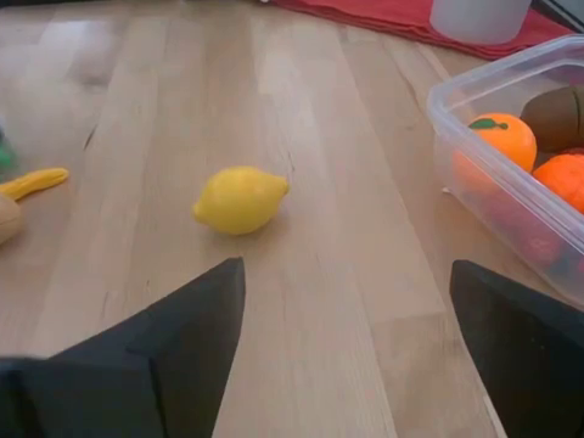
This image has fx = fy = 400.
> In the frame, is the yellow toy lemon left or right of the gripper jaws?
left
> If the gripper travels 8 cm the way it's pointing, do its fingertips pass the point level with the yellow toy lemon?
no
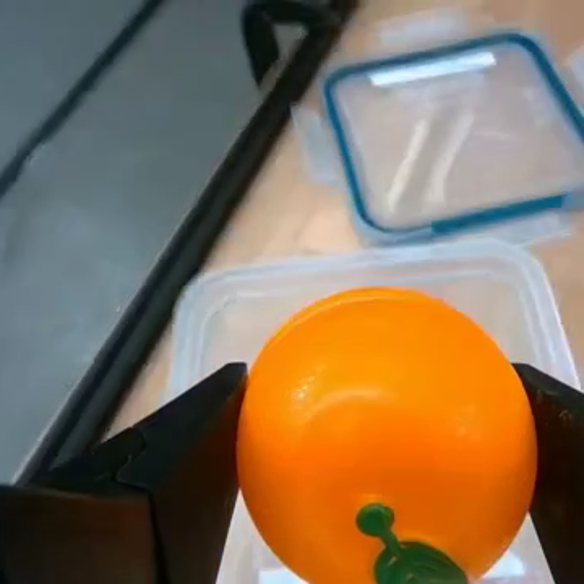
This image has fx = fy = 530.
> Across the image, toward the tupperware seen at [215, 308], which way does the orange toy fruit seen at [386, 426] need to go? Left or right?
left
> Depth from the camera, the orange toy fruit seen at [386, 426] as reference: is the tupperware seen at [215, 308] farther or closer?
farther
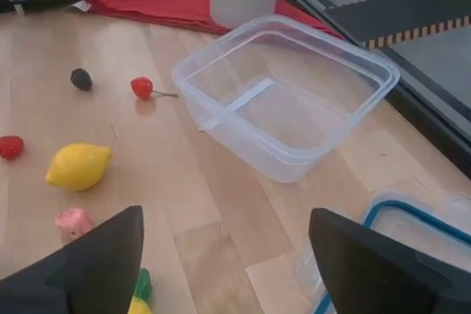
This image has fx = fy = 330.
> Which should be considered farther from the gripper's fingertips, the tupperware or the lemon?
the tupperware
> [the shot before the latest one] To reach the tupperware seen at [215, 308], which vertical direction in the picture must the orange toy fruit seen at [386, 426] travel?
up
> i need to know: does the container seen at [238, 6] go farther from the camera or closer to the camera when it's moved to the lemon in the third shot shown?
closer
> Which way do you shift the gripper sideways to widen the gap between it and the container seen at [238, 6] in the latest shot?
left
